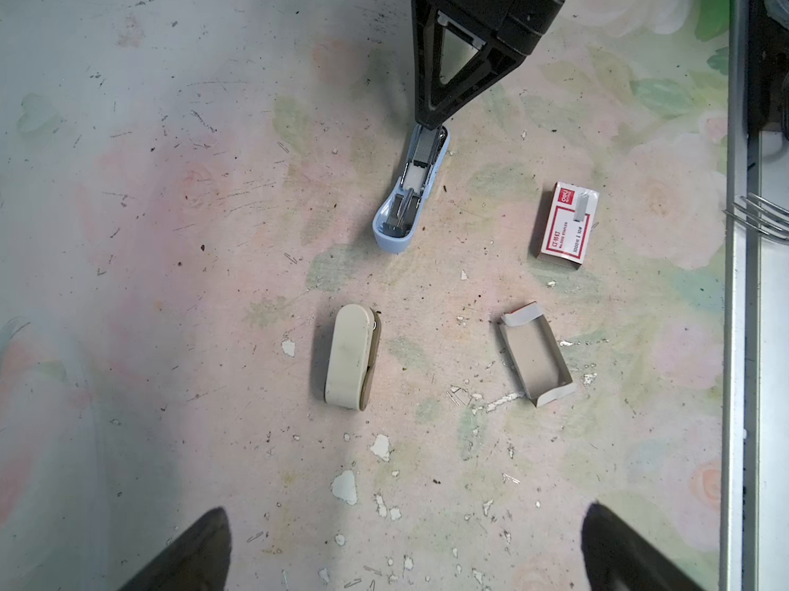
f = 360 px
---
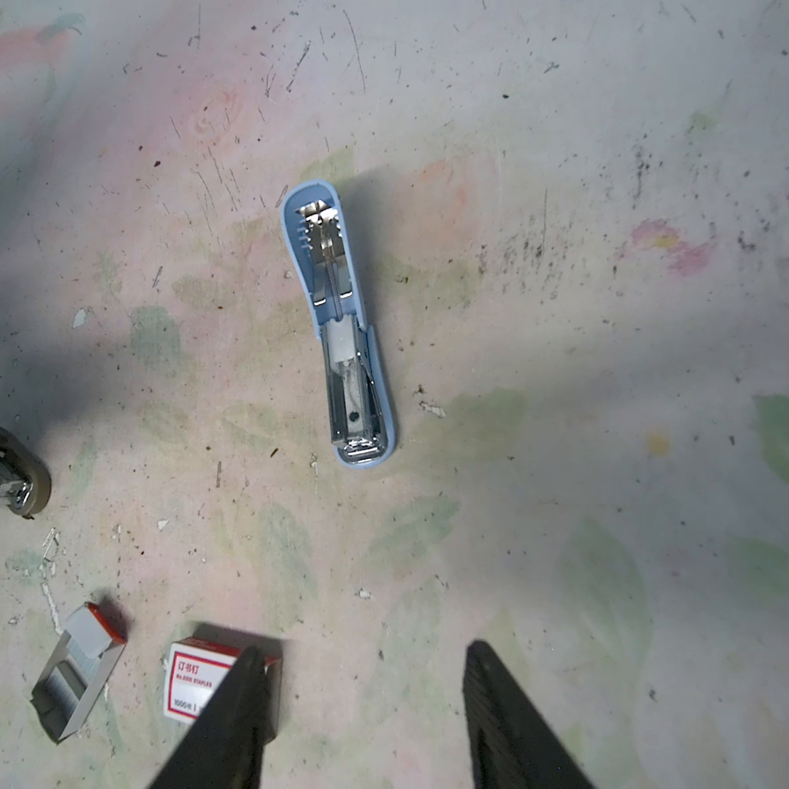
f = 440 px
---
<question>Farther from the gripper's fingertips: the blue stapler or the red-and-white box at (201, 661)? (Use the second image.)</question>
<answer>the blue stapler</answer>
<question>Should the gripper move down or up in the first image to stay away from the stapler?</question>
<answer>down</answer>
